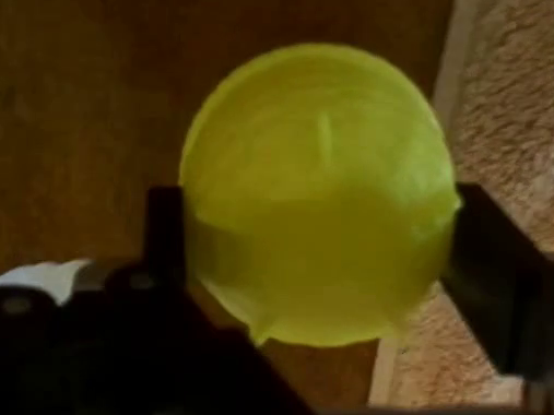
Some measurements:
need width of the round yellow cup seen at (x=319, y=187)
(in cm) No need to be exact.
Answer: around 5 cm
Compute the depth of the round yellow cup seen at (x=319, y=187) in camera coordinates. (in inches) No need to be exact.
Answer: around 6 in
